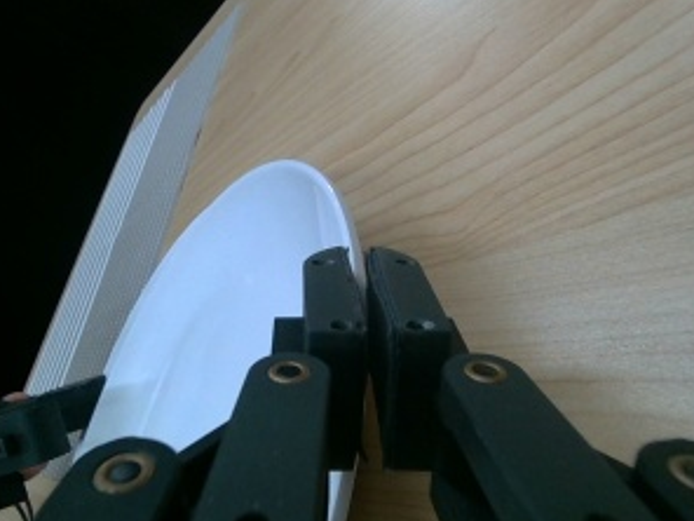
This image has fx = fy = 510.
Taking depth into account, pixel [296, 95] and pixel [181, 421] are 181 mm apart.
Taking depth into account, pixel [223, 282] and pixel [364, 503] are 125 mm apart.
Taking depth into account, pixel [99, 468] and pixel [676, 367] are 95 mm apart.
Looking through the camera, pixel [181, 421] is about 213 mm away.
